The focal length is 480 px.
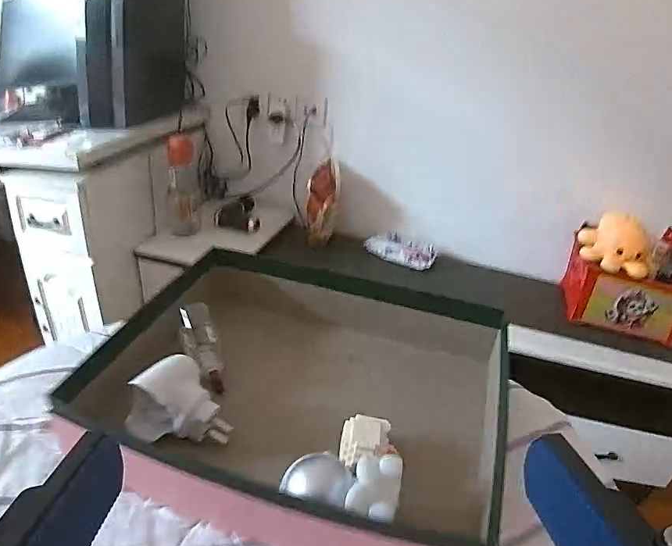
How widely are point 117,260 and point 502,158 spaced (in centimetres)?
101.8

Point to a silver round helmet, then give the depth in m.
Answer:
(344,481), 0.246 m

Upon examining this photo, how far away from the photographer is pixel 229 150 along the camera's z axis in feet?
4.55

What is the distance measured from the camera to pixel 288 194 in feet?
4.60

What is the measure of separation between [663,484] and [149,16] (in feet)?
6.00

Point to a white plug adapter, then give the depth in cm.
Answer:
(173, 400), 29.0 cm

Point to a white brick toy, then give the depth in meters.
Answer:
(365,438), 0.292 meters

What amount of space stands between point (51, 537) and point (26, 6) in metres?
1.79

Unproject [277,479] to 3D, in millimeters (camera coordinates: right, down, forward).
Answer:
(-37, 133, 288)

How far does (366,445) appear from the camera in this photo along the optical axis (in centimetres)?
28.6

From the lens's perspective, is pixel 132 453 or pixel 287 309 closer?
pixel 132 453

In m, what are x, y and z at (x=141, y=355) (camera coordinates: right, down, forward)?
(-0.151, 0.063, 0.349)

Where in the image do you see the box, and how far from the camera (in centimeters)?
(493,430), 29.7 centimeters

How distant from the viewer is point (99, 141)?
3.243 ft

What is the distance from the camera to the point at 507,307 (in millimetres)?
1125

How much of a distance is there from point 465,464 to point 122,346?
26.3 centimetres

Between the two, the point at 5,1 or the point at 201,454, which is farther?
the point at 5,1

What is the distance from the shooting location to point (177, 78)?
1.23m

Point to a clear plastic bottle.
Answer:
(199, 345)

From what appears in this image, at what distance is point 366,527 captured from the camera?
0.705 feet

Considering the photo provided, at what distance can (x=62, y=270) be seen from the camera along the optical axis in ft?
3.51
